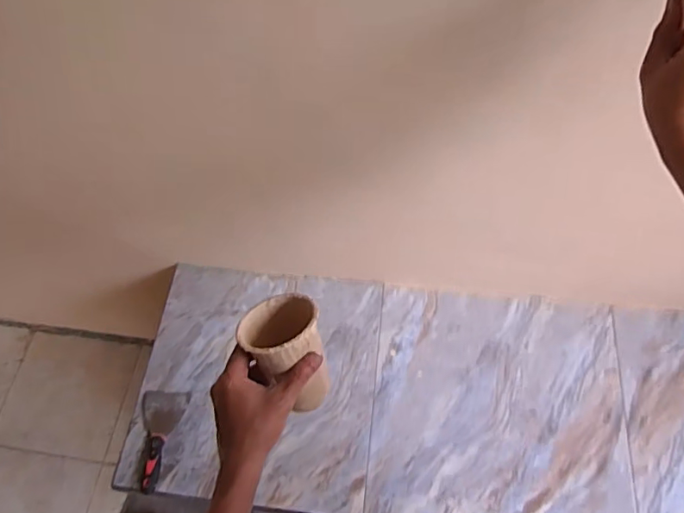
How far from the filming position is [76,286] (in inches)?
79.88

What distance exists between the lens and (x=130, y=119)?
6.088 feet

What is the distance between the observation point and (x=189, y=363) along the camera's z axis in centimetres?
116.4

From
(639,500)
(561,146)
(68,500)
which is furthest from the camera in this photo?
(68,500)

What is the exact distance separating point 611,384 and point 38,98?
1742 mm

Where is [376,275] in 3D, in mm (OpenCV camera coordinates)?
(81, 45, 1257)

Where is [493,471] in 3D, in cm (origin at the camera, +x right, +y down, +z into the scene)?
(29.2, 41.3, 103.2)

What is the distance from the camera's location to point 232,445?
0.52 meters

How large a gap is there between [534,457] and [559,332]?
27.5 cm

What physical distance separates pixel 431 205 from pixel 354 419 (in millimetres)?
492

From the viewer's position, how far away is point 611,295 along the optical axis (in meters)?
1.18

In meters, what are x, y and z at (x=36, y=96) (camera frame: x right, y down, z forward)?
(-0.934, -0.491, 1.605)

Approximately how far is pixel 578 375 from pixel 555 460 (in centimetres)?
18.7

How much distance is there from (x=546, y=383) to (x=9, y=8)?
1.65 meters

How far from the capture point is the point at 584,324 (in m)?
1.17

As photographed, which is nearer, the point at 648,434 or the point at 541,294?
the point at 648,434

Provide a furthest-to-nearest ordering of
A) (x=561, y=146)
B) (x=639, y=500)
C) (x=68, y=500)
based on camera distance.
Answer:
(x=68, y=500)
(x=561, y=146)
(x=639, y=500)

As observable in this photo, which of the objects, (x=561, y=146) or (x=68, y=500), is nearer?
(x=561, y=146)

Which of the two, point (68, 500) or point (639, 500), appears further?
point (68, 500)

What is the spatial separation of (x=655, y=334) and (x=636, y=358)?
0.07 meters

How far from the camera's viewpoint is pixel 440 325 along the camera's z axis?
3.860 feet

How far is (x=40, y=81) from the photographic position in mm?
1590

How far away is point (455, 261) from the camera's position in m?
1.21
